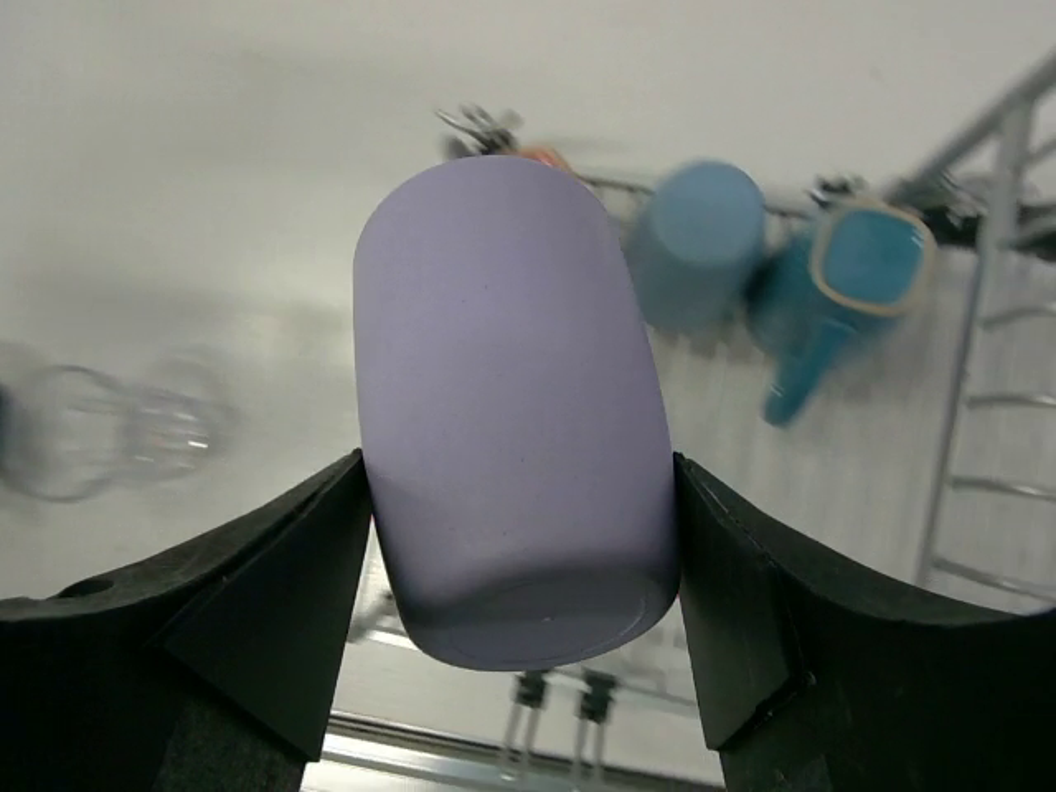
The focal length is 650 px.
The estimated width of the lavender cup at (517, 414) is 2.6 in.
Side to side, the width of the light blue cup at (697, 240) is about 2.5 in.
The light blue cup at (697, 240) has a depth from the camera of 11.8 in.
Taking its longest dimension, the lavender cup at (517, 414) measures about 4.9 in.
Between the blue mug and the lavender cup at (517, 414), the one that lies farther from the camera is the blue mug.
